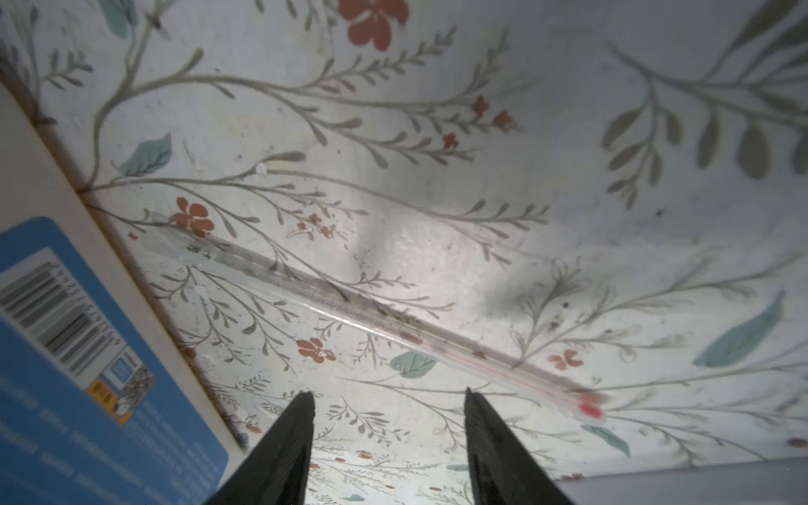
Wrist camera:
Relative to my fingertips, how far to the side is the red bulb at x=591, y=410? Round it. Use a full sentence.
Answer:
The lateral move that lines the hand up with the red bulb at x=591, y=410 is 0.09 meters to the right.
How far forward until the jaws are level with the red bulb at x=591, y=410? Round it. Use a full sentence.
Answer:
Moving straight along its axis, the tool tip reaches the level of the red bulb at x=591, y=410 after 0.02 meters.
